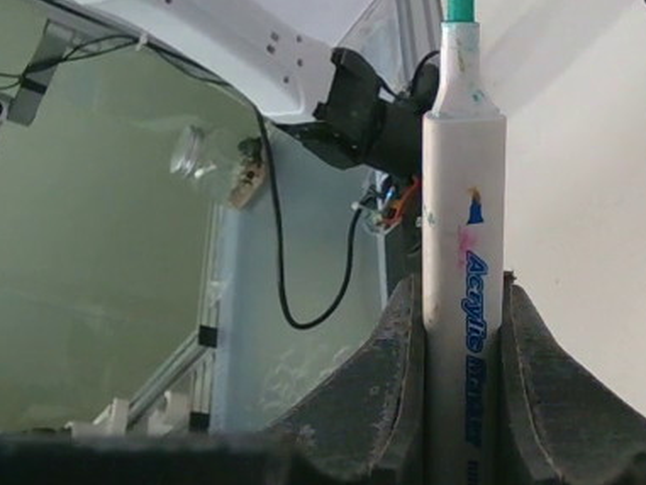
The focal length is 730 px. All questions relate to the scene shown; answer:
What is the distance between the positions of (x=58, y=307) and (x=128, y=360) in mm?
272

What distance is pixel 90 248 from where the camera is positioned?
1726 millimetres

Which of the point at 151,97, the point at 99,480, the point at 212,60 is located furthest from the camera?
the point at 151,97

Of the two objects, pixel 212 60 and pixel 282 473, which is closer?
pixel 282 473

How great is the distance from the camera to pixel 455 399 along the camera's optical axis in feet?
0.357

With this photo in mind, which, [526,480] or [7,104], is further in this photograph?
[7,104]

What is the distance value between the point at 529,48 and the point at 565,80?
6.8 centimetres

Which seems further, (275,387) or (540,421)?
(275,387)

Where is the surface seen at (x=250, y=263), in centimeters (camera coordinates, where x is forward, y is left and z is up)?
(100.6, 9.0, -2.7)

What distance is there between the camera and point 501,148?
10.4 centimetres

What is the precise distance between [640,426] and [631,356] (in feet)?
1.229

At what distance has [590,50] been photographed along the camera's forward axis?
0.530 meters

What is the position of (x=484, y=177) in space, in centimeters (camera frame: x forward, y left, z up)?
(10.4, -2.3, 0.9)

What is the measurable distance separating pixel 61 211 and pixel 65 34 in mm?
723

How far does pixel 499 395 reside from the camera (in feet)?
0.357

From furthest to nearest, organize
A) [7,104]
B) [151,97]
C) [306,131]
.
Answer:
1. [151,97]
2. [7,104]
3. [306,131]

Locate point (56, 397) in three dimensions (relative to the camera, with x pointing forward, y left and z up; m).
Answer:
(2.155, 0.692, -0.413)

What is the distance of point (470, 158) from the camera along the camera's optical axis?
0.338 ft

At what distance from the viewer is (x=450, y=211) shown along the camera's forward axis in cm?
10.5

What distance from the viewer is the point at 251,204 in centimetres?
107.8

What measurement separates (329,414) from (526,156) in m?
0.513

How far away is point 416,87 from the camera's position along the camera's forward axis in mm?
724

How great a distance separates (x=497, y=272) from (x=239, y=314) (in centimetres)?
88.9
